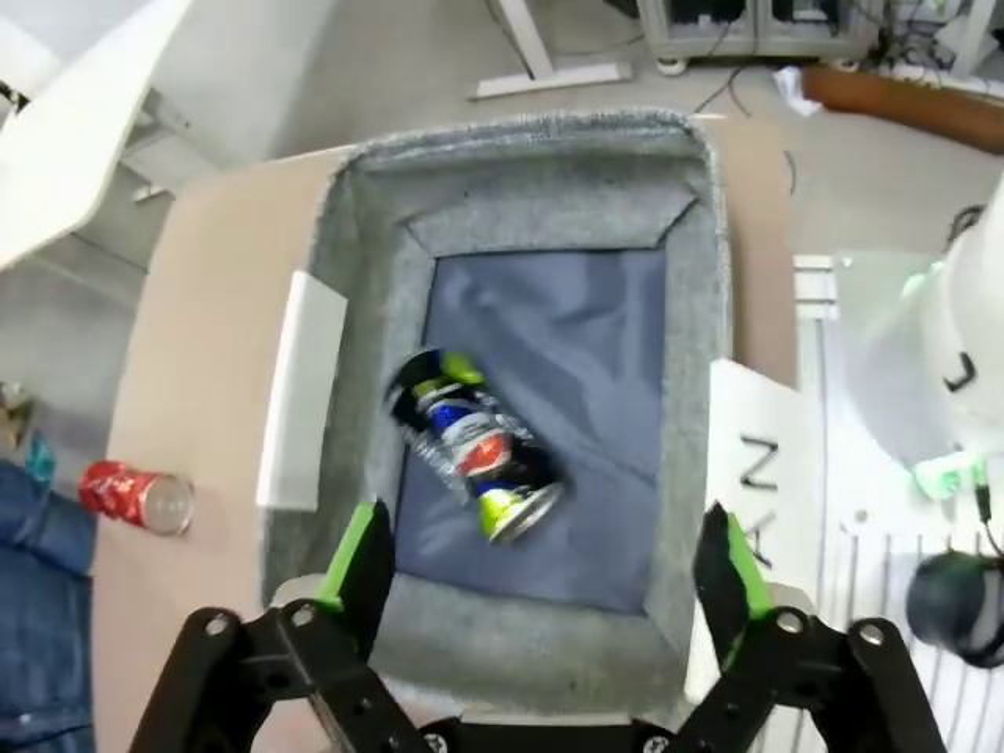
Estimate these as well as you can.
From the image, the width of the dark can at (479, 447) is estimated at 50 millimeters.
At full length, the dark can at (479, 447) measures close to 114 millimeters.
The camera sees the red can at (148, 501) at a depth of 382 millimeters.
Taking depth into account, the dark can at (479, 447) and the red can at (148, 501) are 286 millimeters apart.
